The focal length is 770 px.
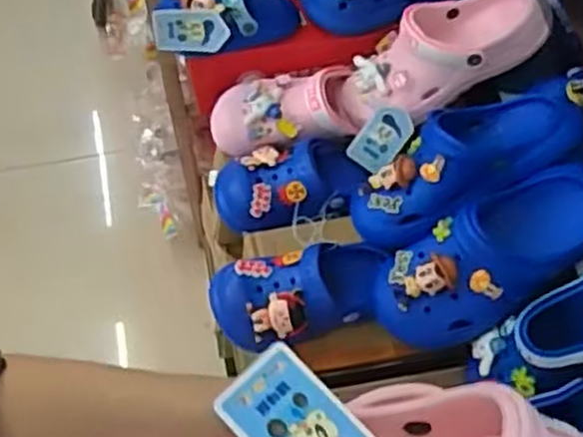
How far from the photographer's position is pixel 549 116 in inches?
29.30

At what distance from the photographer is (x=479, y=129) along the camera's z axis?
774 mm

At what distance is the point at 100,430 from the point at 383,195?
1.444 feet

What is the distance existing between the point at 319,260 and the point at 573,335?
243mm

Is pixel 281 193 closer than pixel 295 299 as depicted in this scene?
No

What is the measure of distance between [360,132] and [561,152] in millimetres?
208

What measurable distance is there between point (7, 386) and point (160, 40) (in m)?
0.55

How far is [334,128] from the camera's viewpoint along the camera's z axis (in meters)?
0.84

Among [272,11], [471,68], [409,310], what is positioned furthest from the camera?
[272,11]

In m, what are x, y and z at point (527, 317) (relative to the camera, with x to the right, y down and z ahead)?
(0.202, 0.085, 0.663)

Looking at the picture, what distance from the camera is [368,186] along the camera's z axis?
2.531 ft

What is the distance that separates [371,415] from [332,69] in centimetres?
55.4

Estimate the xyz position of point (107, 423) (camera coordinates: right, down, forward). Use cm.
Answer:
(-9.1, 10.1, 37.5)

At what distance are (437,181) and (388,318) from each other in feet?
0.45

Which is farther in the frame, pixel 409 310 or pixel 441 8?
pixel 441 8

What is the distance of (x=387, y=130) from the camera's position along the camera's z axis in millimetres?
829

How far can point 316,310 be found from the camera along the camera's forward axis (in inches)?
28.85

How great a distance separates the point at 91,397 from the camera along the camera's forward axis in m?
0.37

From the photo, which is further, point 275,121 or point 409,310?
point 275,121

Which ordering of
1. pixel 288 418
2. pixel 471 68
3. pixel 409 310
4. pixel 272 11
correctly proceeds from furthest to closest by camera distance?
pixel 272 11
pixel 471 68
pixel 409 310
pixel 288 418

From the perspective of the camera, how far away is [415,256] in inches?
28.12

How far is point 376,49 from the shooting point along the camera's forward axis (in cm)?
85.8

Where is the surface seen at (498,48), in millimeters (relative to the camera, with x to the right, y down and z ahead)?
(206, -169, 781)
